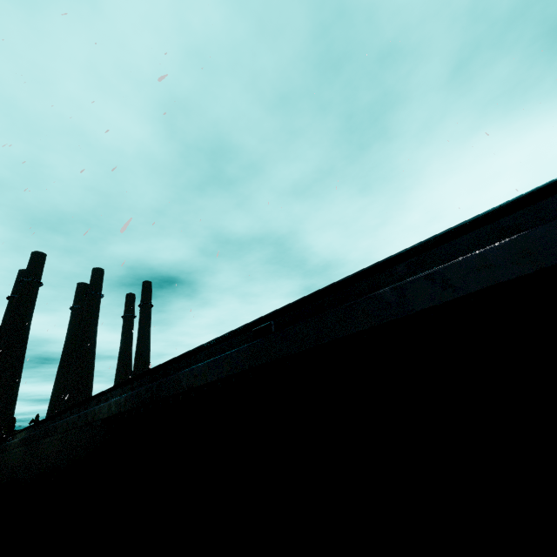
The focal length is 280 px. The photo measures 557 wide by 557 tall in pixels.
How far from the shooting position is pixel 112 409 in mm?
2184

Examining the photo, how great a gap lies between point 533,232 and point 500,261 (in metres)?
0.11

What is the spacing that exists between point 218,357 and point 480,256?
1251mm

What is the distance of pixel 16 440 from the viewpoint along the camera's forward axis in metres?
3.89

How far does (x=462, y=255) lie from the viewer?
0.92 m

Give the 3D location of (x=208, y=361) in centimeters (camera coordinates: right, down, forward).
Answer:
(-39, 47, 156)

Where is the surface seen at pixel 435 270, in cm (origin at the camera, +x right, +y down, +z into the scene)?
(51, -3, 91)

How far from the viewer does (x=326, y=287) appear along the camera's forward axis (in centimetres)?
117

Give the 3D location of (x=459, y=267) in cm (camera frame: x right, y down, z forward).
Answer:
(57, -3, 87)

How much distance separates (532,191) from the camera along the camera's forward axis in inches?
31.4

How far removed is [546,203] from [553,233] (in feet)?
0.42

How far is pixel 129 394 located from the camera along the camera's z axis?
6.79 ft

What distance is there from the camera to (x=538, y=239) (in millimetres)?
762

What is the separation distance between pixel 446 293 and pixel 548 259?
25cm

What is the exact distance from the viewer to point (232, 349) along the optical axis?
1529mm

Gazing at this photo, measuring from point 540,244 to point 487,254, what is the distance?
0.12m

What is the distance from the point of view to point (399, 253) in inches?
39.5
